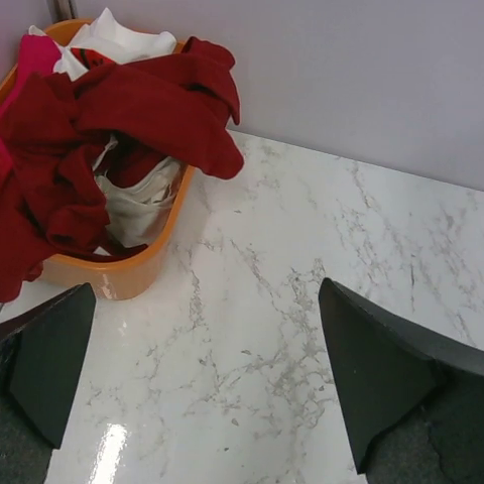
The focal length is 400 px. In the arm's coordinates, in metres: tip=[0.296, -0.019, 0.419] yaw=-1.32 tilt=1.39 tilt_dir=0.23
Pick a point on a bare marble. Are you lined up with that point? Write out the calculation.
Bare marble: pixel (207, 387)
Going straight down, the gripper lands at: (177, 414)
Error right in the image ≈ 0.039 m
Error up in the image ≈ 0.033 m
Image right, in the arm's axes = (cos(yaw), sin(yaw)) = (cos(-1.32), sin(-1.32)) = (0.248, -0.969)
Image up, in the arm's axes = (-sin(yaw), cos(yaw)) = (0.969, 0.248)
Move = error right × image right + error up × image up = 0.039 × (0.248, -0.969) + 0.033 × (0.969, 0.248) = (0.042, -0.030) m
New position = tip + move = (0.296, -0.019) + (0.042, -0.030) = (0.338, -0.049) m
Distance to move = √(0.042² + (-0.030)²) = 0.052 m
Lined up (within 0.02 m)? 0.052 ≥ 0.02, so no
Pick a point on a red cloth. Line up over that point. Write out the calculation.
Red cloth: pixel (45, 211)
Going straight down, the gripper lands at: (177, 414)
Error right in the image ≈ -0.147 m
Error up in the image ≈ 0.172 m
Image right, in the arm's axes = (cos(yaw), sin(yaw)) = (cos(-1.32), sin(-1.32)) = (0.248, -0.969)
Image up, in the arm's axes = (-sin(yaw), cos(yaw)) = (0.969, 0.248)
Move = error right × image right + error up × image up = -0.147 × (0.248, -0.969) + 0.172 × (0.969, 0.248) = (0.130, 0.185) m
New position = tip + move = (0.296, -0.019) + (0.130, 0.185) = (0.426, 0.166) m
Distance to move = √(0.130² + 0.185²) = 0.226 m
Lined up before moving (within 0.02 m)? 0.226 ≥ 0.02, so no
